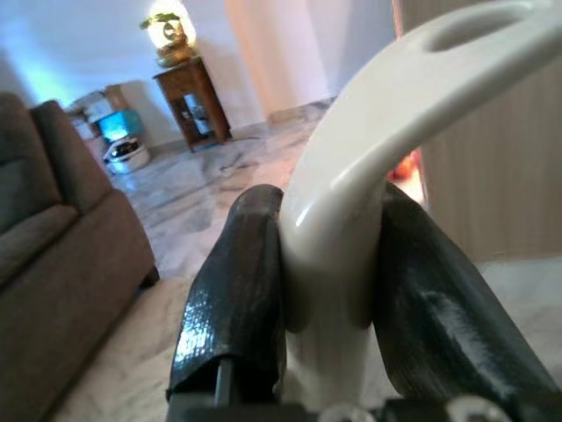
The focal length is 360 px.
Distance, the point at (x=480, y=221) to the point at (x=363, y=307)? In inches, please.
I'd say 41.5 in.
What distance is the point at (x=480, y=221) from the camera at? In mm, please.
Looks like 980 mm.
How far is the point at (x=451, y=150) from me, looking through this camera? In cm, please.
Roughly 89.4 cm.
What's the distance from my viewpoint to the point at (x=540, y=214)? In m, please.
Somewhere near 0.926 m.
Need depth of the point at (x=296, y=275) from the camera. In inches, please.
2.8 in or so.
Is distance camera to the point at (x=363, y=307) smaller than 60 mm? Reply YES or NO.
NO
